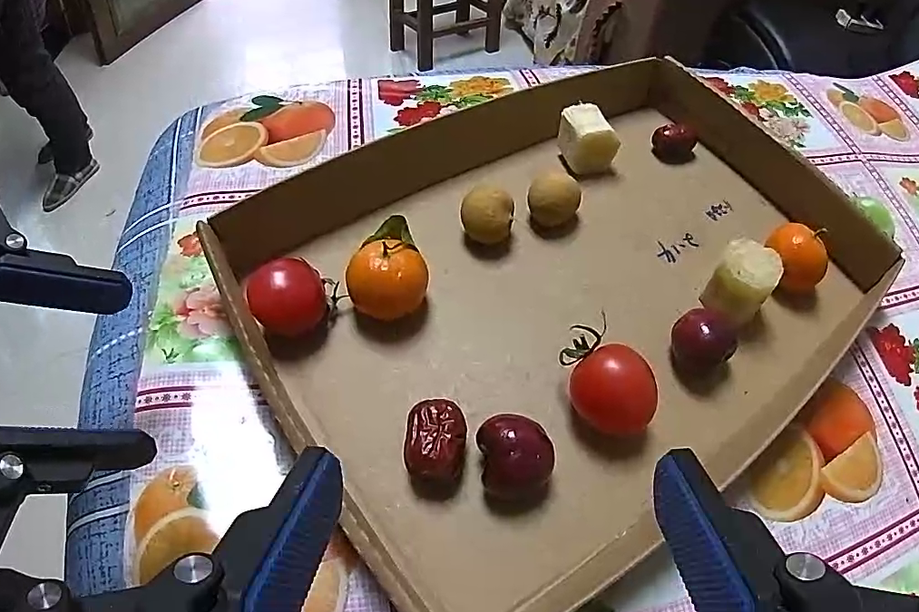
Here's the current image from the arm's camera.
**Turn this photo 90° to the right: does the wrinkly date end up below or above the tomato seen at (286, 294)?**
below

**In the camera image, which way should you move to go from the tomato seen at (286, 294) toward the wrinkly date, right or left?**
right

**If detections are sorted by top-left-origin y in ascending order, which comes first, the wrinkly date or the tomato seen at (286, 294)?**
the tomato

